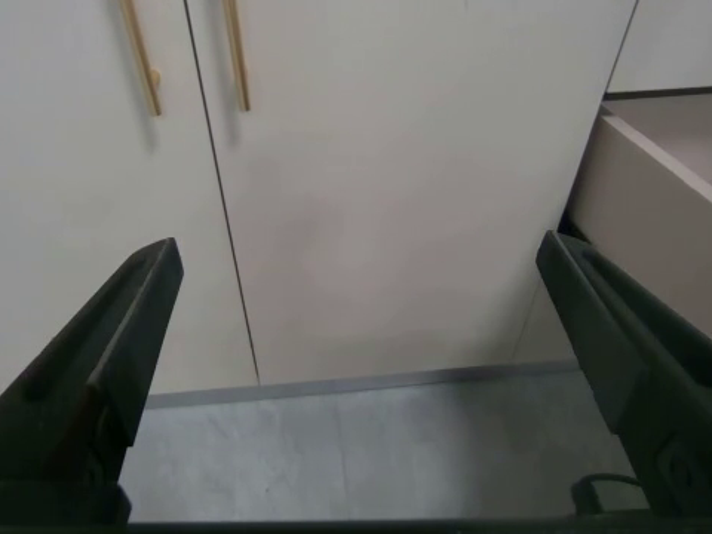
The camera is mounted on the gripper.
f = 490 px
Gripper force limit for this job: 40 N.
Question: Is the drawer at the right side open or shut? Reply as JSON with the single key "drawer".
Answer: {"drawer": "open"}

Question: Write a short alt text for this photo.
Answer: A dark two-fingered gripper in front of pale cabinet doors with gold-coloured handles.

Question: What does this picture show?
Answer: It shows the two dark fingers of a gripper facing pale cupboard doors above a grey floor, with an open drawer on the right.

Question: Would you say the point at <383, 321> or the point at <129, 206> is farther from the camera? Tell me briefly.
Answer: I'd go with the point at <383, 321>.

Question: Which is at less depth: the cabinet doors at <371, 193> or the point at <221, 327>? Tell me briefly.
Answer: The nearer one is the cabinet doors at <371, 193>.

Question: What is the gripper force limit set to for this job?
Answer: The gripper force limit is set to 40 N.

